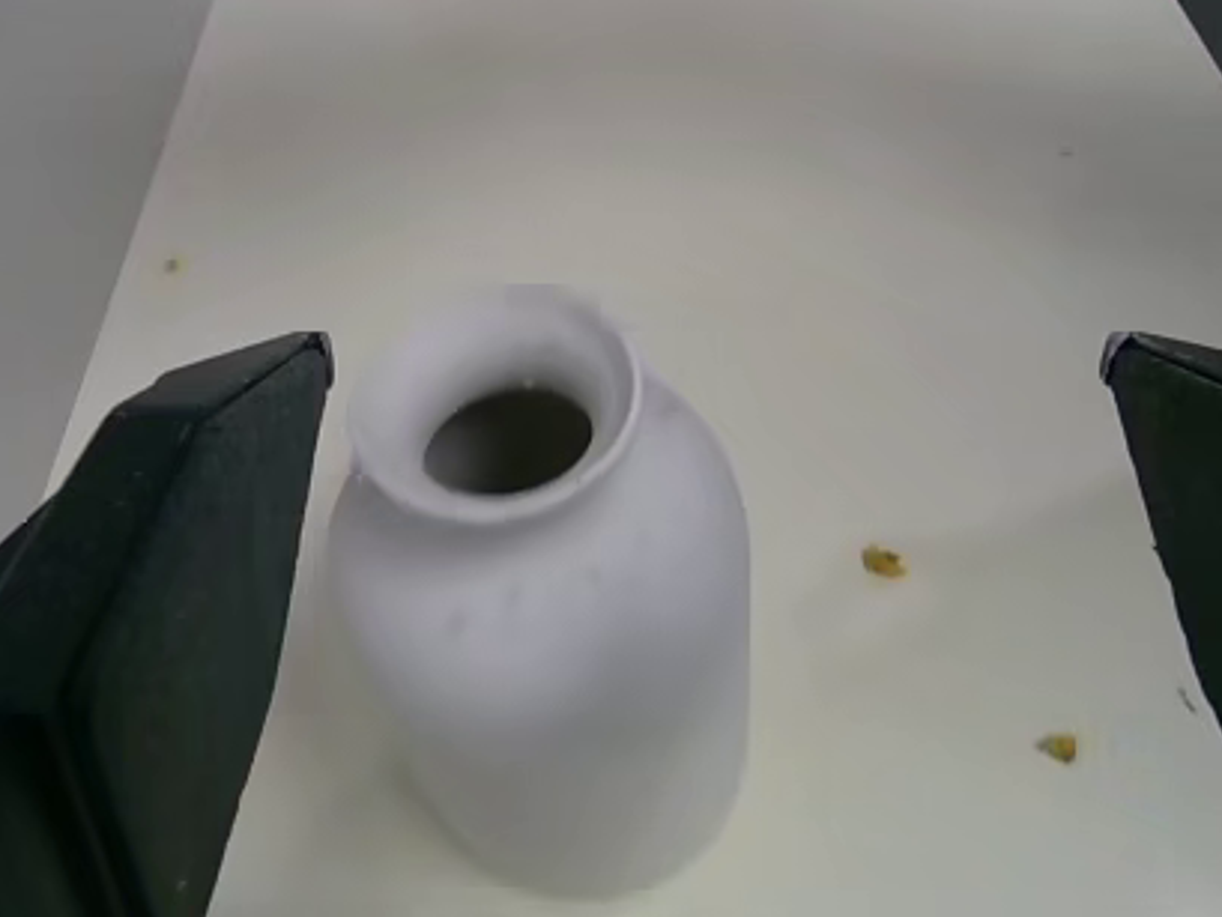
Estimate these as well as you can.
Operator: how wide is the rounder bottle-shaped white vase, more than 1 in? Return a boolean.
Robot: true
